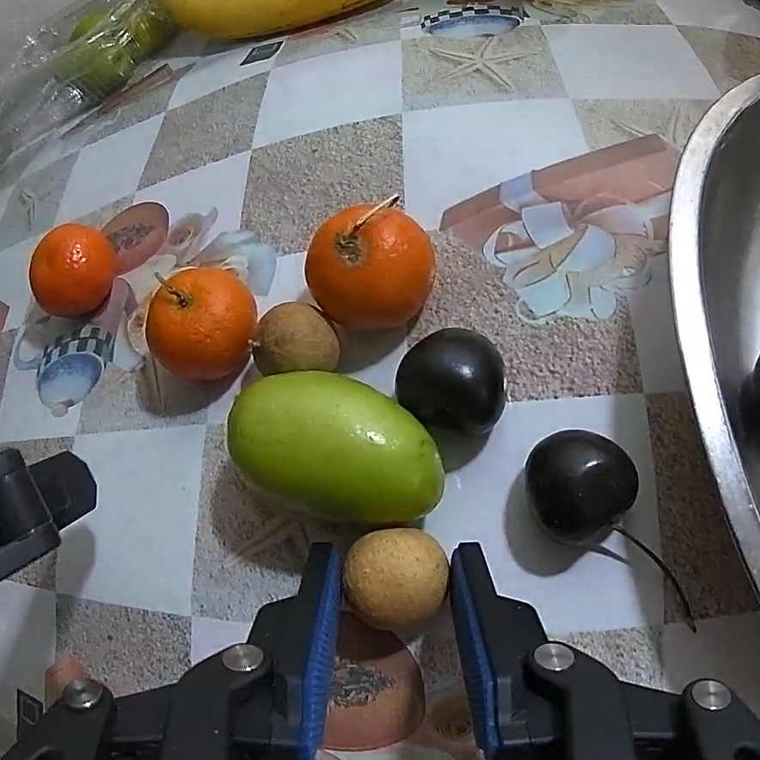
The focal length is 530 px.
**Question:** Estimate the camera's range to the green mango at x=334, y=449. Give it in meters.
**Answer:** 0.117 m

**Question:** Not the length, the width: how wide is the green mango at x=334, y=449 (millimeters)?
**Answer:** 33 mm

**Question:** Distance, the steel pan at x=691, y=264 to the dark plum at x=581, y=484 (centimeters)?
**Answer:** 5.9 cm

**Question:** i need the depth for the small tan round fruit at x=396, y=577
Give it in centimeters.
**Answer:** 11.4 cm

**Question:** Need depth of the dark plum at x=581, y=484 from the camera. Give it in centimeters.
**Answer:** 11.3 cm

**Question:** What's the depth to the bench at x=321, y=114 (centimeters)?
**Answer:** 19.7 cm

